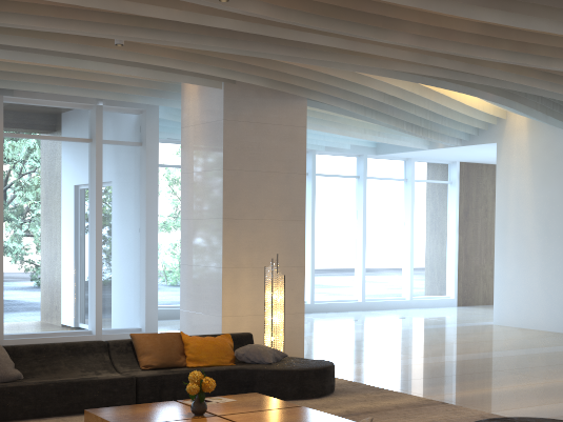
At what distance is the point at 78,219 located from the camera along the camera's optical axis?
13773 millimetres

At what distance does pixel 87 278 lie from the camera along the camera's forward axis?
45.4 feet

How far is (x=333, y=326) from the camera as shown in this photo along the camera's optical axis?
1708 cm

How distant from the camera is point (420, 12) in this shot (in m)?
8.74

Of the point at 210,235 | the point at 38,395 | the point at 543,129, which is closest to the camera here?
the point at 38,395

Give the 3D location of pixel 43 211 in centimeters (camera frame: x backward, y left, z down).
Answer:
(-1352, 334, 1)

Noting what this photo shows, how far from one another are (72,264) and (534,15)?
809 centimetres

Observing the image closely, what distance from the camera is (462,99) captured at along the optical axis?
50.8ft

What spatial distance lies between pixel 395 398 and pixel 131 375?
2.66 metres

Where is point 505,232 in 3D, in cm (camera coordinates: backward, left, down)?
(-1747, -426, 39)

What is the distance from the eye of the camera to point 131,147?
14.2 meters

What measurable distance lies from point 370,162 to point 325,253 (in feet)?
7.83

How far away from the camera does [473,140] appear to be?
18.3 metres

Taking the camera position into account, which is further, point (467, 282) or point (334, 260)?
point (467, 282)

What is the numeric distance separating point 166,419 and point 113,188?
7.22 meters

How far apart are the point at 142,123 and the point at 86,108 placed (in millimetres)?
849

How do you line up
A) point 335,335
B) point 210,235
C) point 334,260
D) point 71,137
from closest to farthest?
point 210,235 → point 71,137 → point 335,335 → point 334,260

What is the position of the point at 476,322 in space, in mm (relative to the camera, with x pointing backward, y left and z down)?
(-18077, -3836, 2194)

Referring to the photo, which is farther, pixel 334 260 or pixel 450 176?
pixel 450 176

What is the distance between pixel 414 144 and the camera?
19.1m

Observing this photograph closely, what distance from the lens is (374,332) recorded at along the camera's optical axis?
16173mm

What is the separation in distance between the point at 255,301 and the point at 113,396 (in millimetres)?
3715

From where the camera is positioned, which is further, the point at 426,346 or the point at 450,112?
the point at 450,112
